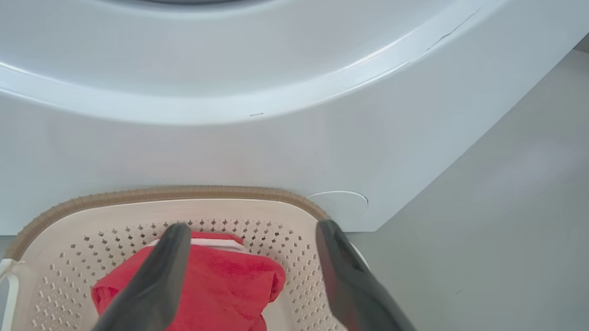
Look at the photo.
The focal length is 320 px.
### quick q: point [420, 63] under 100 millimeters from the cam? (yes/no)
No

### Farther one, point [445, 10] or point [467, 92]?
Point [467, 92]

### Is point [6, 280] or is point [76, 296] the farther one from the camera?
Point [76, 296]

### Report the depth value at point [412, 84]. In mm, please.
Roughly 236 millimeters

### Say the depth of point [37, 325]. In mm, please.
Roughly 239 millimeters

